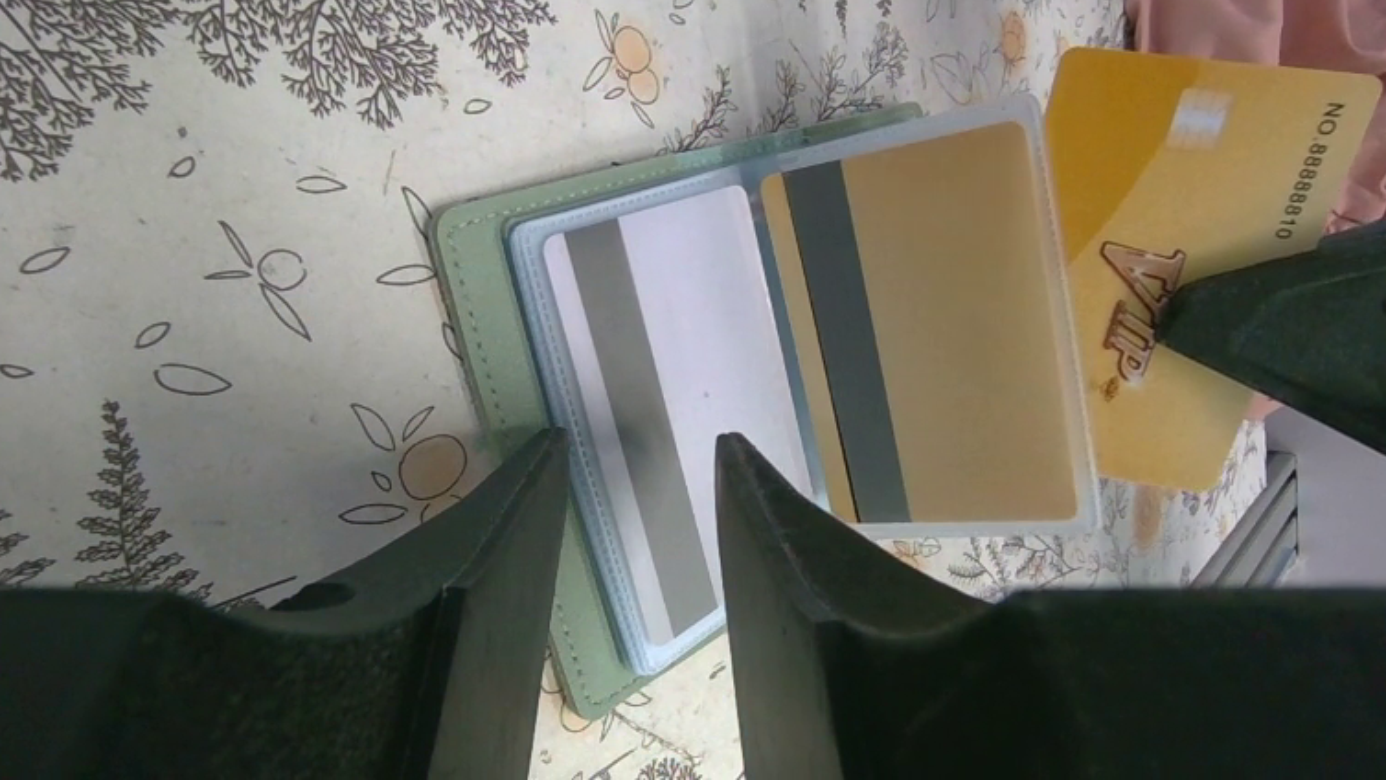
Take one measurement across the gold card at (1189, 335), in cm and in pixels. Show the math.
Physical size ≈ 8.5 cm
Edge pixels: (1174, 489), (1217, 60)
Apparent size = √((1217 - 1174)² + (489 - 60)²) = 431 px
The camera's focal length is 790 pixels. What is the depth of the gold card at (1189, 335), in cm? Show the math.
Depth = focal length × physical size / apparent size = 790 × 8.5 / 431 = 15.6 cm
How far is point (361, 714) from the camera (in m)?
0.051
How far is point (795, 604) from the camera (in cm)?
7.2
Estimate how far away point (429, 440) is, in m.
0.138
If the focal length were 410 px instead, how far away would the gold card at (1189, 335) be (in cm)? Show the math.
Depth = focal length × physical size / apparent size = 410 × 8.5 / 431 = 8.1 cm
